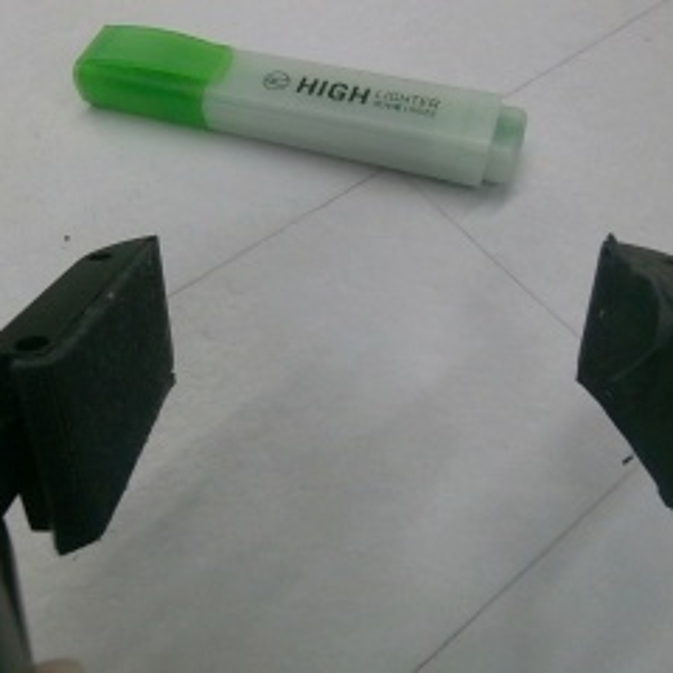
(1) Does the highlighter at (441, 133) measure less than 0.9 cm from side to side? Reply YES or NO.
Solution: NO
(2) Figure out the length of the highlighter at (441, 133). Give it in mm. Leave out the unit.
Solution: 119
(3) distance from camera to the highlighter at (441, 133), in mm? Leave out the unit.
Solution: 147
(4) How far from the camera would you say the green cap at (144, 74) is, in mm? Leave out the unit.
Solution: 160
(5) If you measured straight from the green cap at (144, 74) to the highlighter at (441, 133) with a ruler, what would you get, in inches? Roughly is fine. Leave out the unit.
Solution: 3
